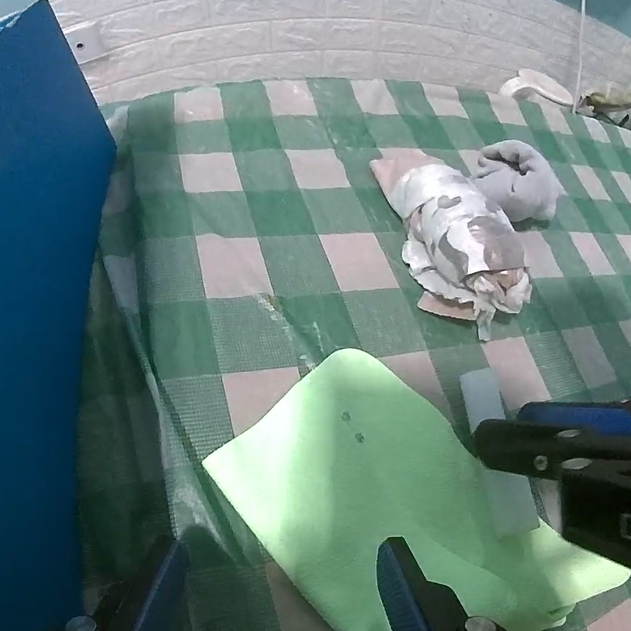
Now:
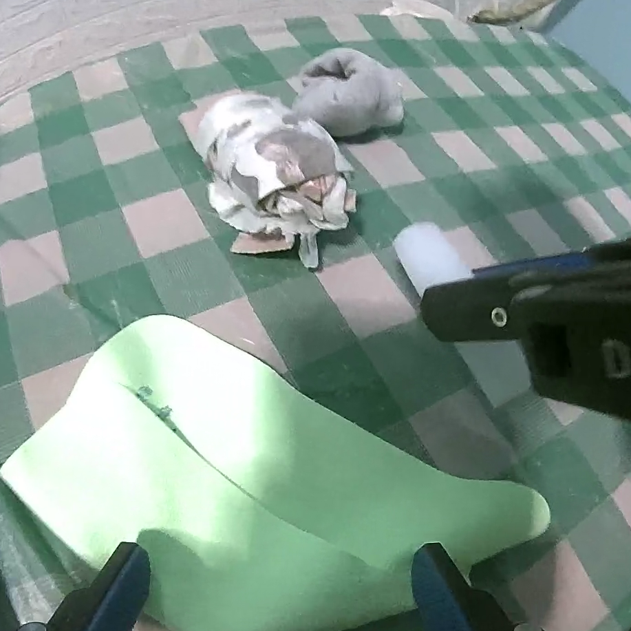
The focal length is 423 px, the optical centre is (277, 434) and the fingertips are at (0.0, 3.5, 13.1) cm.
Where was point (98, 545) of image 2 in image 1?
[289, 546]
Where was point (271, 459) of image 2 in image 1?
[439, 497]
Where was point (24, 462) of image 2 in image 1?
[233, 458]
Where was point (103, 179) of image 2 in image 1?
[300, 201]
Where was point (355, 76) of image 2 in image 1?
[532, 174]
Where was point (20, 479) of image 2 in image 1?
[224, 473]
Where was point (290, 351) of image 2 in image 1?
[459, 408]
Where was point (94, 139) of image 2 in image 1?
[288, 157]
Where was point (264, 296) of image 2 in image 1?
[442, 354]
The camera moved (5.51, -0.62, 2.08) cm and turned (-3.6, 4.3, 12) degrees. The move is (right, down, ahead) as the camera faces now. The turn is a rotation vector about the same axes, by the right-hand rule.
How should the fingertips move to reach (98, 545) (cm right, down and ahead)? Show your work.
Same point in image 1: (289, 546)
Lens distortion: too large to triangulate
Depth by eye: about 11.6 cm
Right of the camera: about -5.4 cm
Down from the camera: about 3.3 cm
Offset = (right, down, depth) - fingertips = (-5.4, 3.3, 11.6) - (0.0, 3.5, 13.1) = (-5.4, -0.2, -1.5) cm
Would the fingertips close on that exact spot? no
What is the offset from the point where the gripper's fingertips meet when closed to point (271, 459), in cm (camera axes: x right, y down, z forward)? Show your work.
Same point in image 1: (439, 497)
Lens distortion: too large to triangulate
Depth by eye: about 13.8 cm
Right of the camera = (x - centre x) * depth / focal length = (271 - 277) * 13.8 / 423 = -0.2 cm
Down from the camera = (y - centre y) * depth / focal length = (459 - 434) * 13.8 / 423 = 0.8 cm
Offset = (right, down, depth) - fingertips = (-0.2, 0.8, 13.8) - (0.0, 3.5, 13.1) = (-0.2, -2.7, 0.7) cm
Would the fingertips close on that exact spot? no
